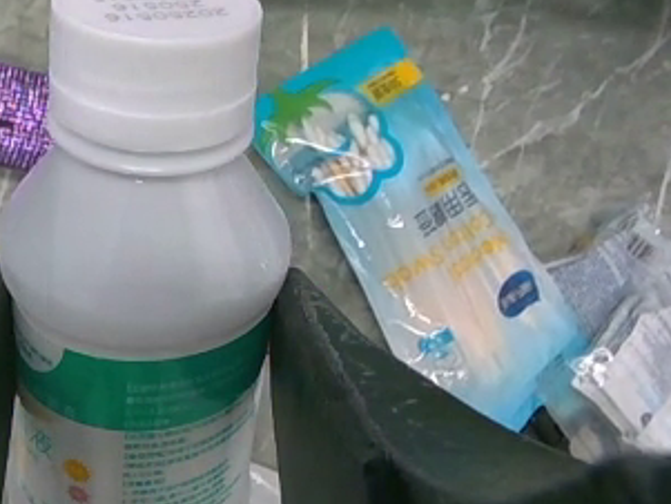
If I drew a straight line from the surface at x=67, y=119 to the surface at x=288, y=54, how long would it be? Report lengths in centimeters. Just the number. 27.6
What's the additional depth of the surface at x=288, y=54 compared with the surface at x=224, y=393? Report lengths in centimeters. Just the number. 24.7
Is the surface at x=67, y=119 out past 7 centimeters from the camera? Answer yes or no. Yes
What's the camera's distance to the surface at x=108, y=464? Report lengths in centimeters. Just the number. 12.9
Compared with the surface at x=179, y=344, is the surface at x=246, y=420 closer to the camera? Answer yes or no. No
